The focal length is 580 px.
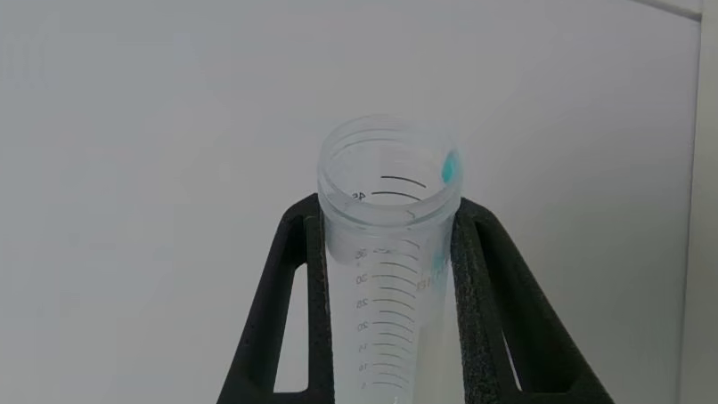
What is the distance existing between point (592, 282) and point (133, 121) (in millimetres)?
274

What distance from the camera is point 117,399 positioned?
0.268 meters

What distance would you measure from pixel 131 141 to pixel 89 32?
0.066 metres

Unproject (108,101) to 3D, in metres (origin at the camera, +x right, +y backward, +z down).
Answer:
(-0.134, -0.305, -0.054)

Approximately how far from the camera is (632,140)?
368mm

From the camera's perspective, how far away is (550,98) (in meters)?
0.360

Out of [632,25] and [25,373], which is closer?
[25,373]

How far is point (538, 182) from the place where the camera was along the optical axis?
0.344 m

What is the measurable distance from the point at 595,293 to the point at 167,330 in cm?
23.9

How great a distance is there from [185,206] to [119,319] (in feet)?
0.215

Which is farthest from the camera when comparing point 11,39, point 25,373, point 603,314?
point 603,314

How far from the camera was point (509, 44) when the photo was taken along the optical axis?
36.3 centimetres

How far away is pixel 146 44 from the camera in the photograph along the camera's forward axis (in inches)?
12.41

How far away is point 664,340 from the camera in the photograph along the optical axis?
34.2cm

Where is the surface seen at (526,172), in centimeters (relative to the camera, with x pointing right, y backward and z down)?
(9.8, -34.4, -1.7)

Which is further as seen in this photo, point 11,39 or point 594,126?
point 594,126

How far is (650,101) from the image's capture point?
0.377 meters

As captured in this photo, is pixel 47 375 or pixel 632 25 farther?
pixel 632 25

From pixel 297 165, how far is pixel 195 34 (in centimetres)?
9.3

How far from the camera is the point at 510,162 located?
34.3cm

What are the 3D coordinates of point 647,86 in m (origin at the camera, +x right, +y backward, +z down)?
(0.185, -0.378, -0.074)

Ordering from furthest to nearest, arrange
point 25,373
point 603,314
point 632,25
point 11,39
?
point 632,25
point 603,314
point 11,39
point 25,373

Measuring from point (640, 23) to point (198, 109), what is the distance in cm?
28.9
